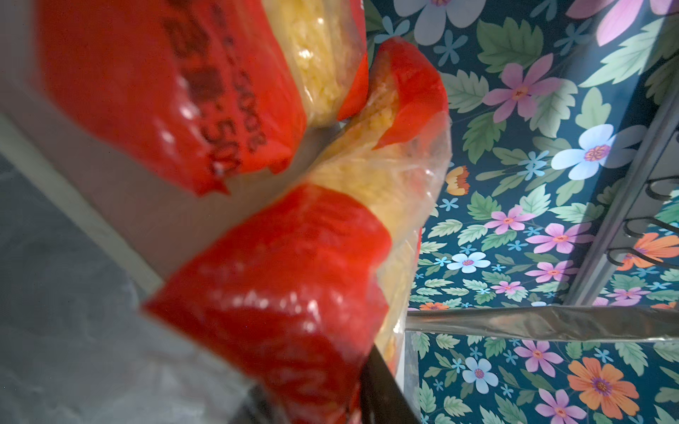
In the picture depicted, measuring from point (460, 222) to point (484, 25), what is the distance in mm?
311

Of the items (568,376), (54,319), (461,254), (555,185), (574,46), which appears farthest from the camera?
(568,376)

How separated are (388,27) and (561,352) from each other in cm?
90.5

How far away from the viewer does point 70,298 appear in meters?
0.098

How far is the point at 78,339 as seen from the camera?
0.098 m

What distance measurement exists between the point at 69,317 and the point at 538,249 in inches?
26.28

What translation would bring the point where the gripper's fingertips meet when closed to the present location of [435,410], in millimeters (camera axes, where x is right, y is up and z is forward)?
(333, -497, 616)

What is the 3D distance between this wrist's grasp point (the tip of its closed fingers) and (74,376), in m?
0.102

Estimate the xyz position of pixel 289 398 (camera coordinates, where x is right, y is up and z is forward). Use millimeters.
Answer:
(-10, -47, 65)

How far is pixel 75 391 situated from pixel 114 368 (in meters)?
0.013

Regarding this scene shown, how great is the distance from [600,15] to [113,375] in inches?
17.87

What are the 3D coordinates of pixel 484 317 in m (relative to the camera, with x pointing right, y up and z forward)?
(0.200, -0.121, 0.297)

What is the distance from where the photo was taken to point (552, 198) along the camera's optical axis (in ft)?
1.279

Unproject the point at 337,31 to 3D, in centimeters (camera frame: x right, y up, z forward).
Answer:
(0.5, 7.6, 10.4)

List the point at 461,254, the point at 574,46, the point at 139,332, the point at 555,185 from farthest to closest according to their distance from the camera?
1. the point at 461,254
2. the point at 555,185
3. the point at 574,46
4. the point at 139,332

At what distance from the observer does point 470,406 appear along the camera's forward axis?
26.79 inches

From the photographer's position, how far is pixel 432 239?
0.515 metres

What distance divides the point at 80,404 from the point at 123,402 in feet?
0.054

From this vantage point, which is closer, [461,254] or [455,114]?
[455,114]

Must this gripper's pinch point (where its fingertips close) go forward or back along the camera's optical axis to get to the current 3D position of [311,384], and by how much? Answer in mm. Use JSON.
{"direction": "back", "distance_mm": 27}

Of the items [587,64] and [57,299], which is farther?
[587,64]

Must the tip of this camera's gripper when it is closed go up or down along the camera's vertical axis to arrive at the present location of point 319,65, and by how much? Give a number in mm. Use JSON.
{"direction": "up", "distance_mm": 108}

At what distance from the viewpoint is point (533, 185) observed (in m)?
0.379

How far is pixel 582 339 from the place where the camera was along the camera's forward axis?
0.254 metres

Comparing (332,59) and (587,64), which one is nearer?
(332,59)

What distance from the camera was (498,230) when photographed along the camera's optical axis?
46.5 cm

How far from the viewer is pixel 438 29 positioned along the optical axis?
0.256 metres
